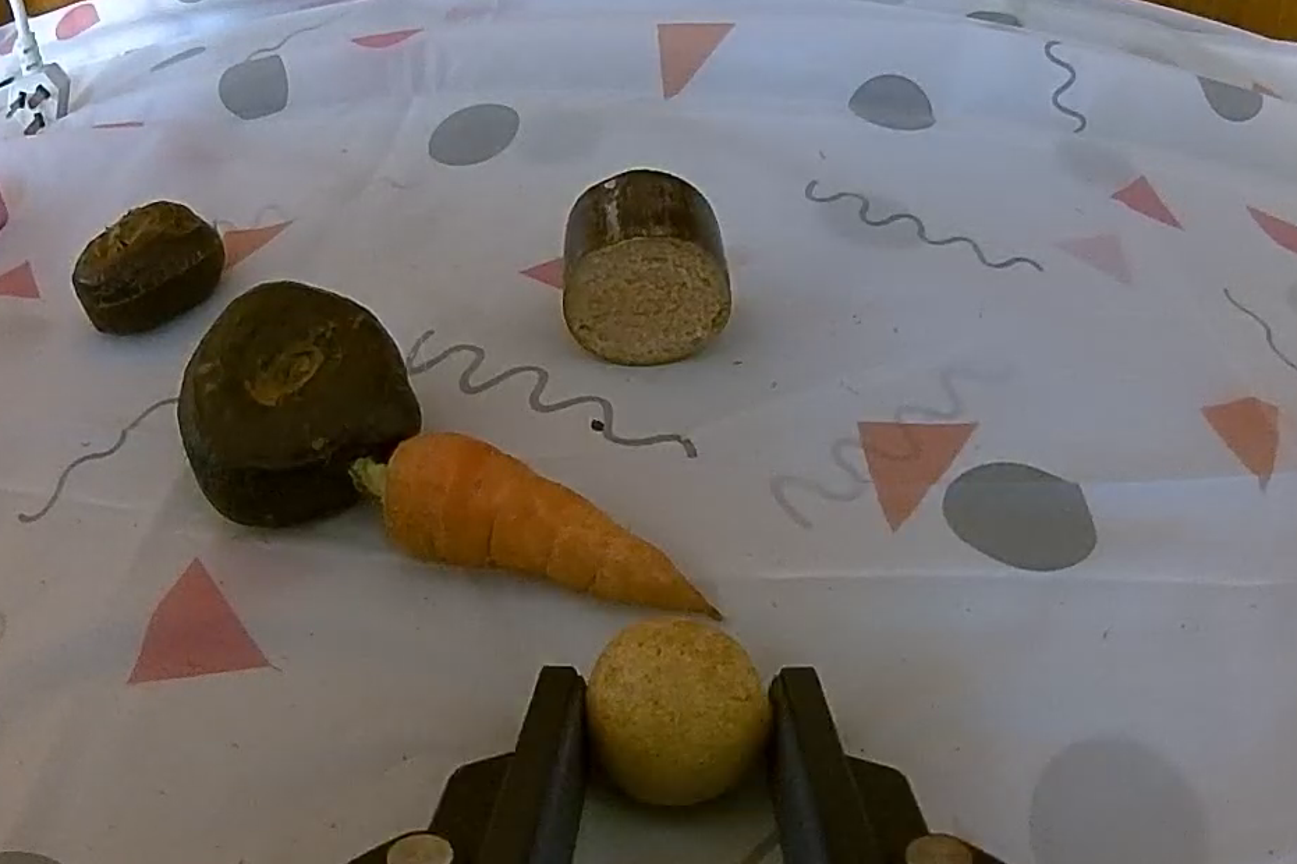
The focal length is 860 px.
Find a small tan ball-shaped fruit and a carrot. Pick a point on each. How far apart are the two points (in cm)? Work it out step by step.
Small tan ball-shaped fruit: at (674, 697), depth ≈ 10.7 cm
Carrot: at (466, 502), depth ≈ 13.4 cm
Gap in the image plane ≈ 4.1 cm
Depth gap = 13.4 - 10.7 = 2.7 cm
Distance = sqrt(gap in the image plane^2 + depth gap^2) = sqrt(4.1^2 + 2.7^2) = 4.9 cm
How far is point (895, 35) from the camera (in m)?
0.263
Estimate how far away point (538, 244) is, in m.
0.213
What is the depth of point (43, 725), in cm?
11.2
